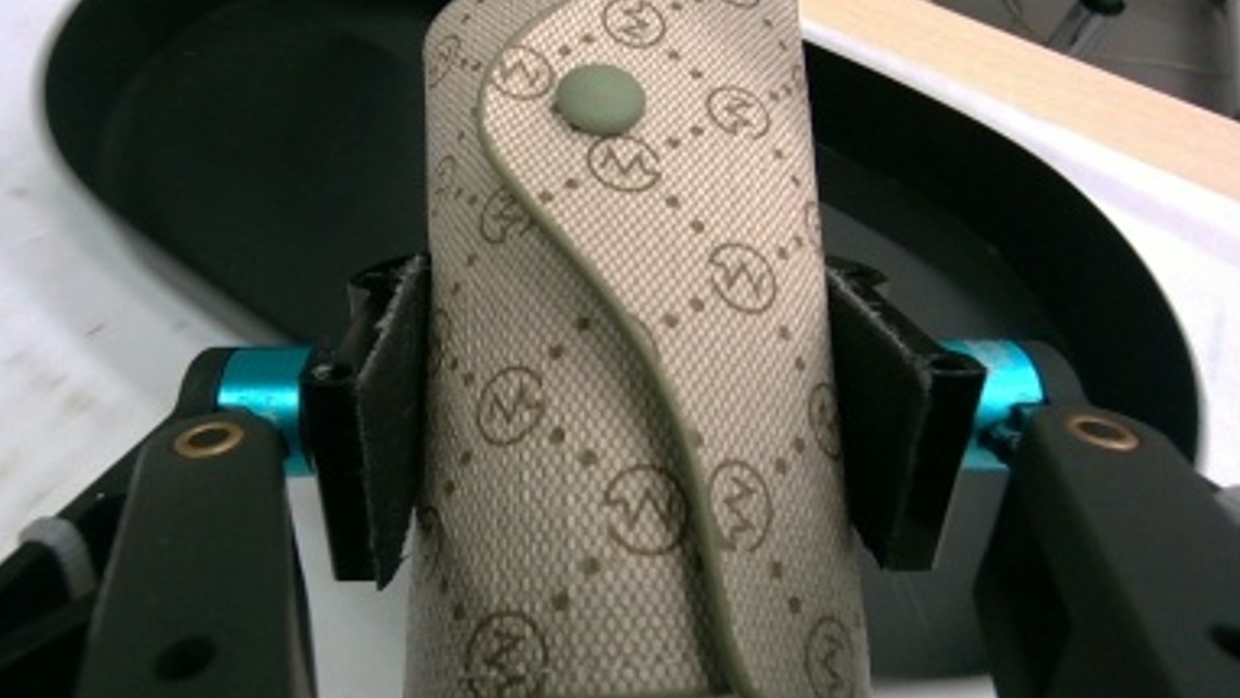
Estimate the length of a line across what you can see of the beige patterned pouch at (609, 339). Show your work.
Physical size ≈ 5.4 cm
Endpoints: (433, 339), (826, 339)
Size in pixels = 826 - 433 = 393 px
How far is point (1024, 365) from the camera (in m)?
0.084
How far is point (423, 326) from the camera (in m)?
0.101
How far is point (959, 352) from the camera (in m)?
0.083
